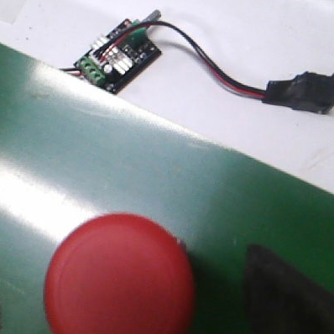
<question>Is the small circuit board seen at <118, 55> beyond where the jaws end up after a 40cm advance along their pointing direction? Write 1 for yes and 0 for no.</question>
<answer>0</answer>
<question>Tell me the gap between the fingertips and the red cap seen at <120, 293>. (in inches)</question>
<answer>0.5</answer>
